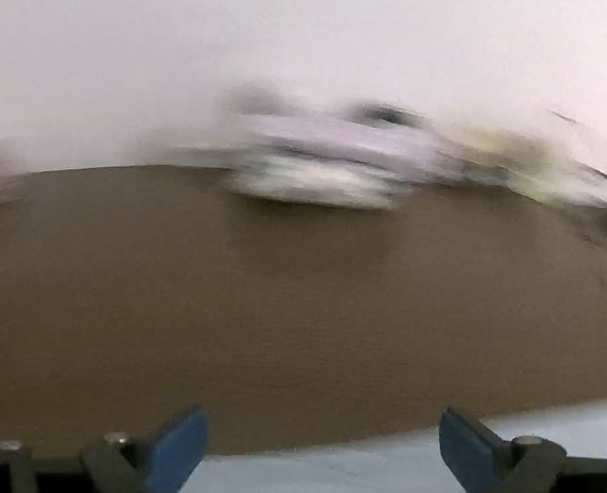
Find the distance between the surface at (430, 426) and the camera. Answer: 24.9 cm
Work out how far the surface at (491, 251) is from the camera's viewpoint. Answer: 47.7 cm
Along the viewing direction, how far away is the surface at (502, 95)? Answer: 74.8 cm
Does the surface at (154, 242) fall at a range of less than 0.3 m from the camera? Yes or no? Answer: No
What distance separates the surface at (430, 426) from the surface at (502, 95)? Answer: 66.6 cm
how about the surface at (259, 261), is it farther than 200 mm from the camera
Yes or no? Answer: Yes
